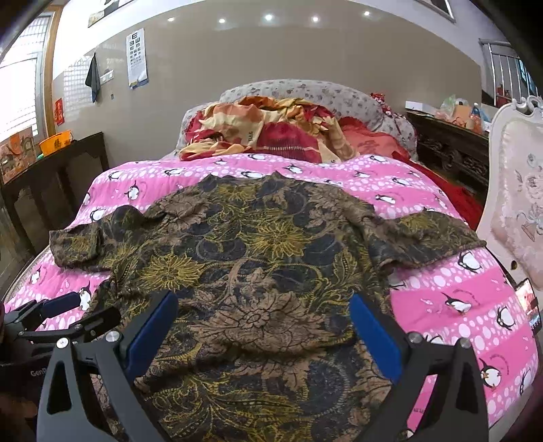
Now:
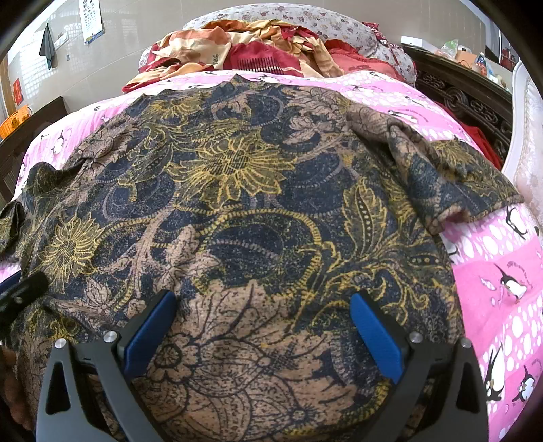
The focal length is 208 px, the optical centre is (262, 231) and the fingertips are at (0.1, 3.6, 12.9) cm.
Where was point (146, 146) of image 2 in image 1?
[221, 218]
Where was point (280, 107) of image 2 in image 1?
[304, 202]
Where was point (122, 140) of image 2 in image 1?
[200, 209]
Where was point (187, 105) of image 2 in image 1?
[246, 193]
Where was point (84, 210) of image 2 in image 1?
[179, 250]
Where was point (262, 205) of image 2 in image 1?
[294, 261]
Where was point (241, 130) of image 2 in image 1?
[282, 217]
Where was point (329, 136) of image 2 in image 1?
[331, 222]
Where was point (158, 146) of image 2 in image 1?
[230, 219]
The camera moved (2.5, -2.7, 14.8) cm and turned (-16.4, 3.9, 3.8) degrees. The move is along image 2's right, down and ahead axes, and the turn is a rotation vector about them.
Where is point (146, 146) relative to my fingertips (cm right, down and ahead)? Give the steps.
In image 1: (221, 218)
Lens distortion: too large to triangulate
Depth by eye ~ 18.1 cm
Right of the camera ~ -12.3 cm
Down from the camera ~ -9.0 cm
From the fingertips = (right, down, depth) - fingertips = (-12.3, -9.0, 18.1) - (0.1, 3.6, 12.9) = (-12.4, -12.6, 5.2) cm
Between the fingers? no
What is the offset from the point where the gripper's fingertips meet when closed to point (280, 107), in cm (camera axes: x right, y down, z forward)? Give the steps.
In image 1: (304, 202)
Lens distortion: too large to triangulate
Depth by eye ~ 19.1 cm
Right of the camera ~ 1.9 cm
Down from the camera ~ -13.1 cm
From the fingertips = (right, down, depth) - fingertips = (1.9, -13.1, 19.1) - (0.1, 3.6, 12.9) = (1.8, -16.7, 6.2) cm
Between the fingers? no
